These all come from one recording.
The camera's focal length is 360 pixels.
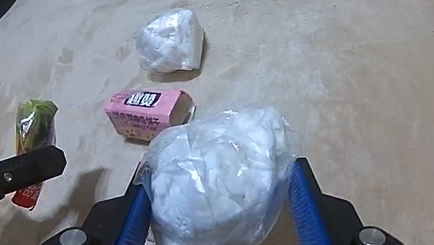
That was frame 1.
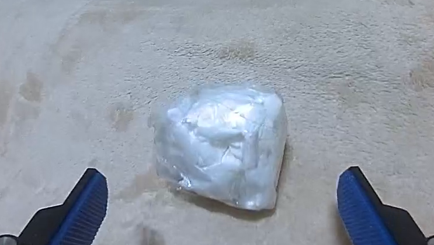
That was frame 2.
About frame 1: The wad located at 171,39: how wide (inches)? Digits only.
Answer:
2.2
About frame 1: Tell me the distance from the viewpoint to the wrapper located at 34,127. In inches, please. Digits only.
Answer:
7.8
